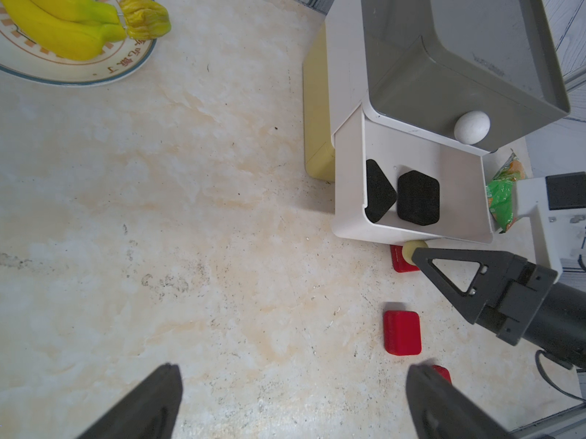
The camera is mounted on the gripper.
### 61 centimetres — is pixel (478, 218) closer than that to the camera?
Yep

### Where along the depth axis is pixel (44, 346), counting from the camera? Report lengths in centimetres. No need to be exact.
21 centimetres

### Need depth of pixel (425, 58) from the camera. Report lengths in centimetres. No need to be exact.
20 centimetres

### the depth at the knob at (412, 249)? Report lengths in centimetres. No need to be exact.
28 centimetres

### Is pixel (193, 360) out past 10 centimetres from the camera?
Yep

